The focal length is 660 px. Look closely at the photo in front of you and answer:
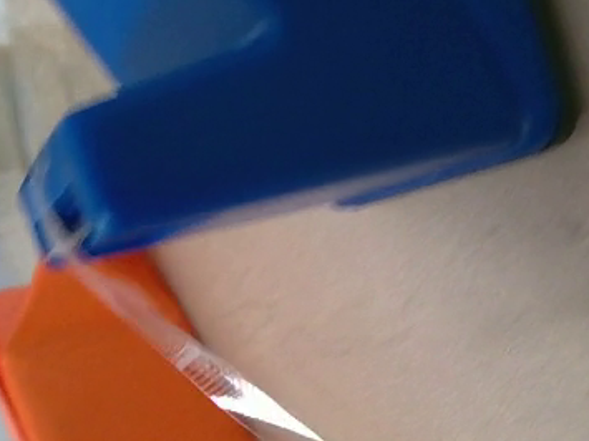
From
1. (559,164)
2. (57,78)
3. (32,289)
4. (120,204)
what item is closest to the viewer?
(120,204)

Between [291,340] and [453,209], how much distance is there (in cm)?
9.4

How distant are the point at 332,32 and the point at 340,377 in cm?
12.4

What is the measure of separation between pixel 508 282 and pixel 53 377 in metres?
0.19

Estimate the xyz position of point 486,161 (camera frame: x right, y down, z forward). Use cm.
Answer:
(2.8, -0.9, 9.3)

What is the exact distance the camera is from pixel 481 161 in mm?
92

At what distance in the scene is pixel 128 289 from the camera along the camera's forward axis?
28.3 cm

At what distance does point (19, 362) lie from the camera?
0.25m

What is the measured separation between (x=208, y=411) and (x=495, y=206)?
0.577 feet

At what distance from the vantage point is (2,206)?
66.8 centimetres

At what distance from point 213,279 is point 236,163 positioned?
173 millimetres

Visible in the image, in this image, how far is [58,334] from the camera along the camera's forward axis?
256mm

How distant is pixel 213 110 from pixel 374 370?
0.360ft

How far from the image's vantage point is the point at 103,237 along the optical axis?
7.1 centimetres

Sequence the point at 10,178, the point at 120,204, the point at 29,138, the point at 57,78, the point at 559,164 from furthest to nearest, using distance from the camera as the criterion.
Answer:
1. the point at 10,178
2. the point at 29,138
3. the point at 57,78
4. the point at 559,164
5. the point at 120,204

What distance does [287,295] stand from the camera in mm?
194

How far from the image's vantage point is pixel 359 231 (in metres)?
0.15

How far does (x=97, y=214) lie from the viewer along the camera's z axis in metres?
0.07

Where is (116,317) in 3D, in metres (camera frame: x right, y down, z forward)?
(-0.069, 0.038, 0.264)

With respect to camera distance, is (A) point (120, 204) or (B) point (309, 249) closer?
(A) point (120, 204)

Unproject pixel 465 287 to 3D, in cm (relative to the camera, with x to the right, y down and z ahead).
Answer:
(3.4, 1.3, 12.5)

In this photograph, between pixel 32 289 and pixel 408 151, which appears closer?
pixel 408 151

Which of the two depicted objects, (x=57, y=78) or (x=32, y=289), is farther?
(x=57, y=78)
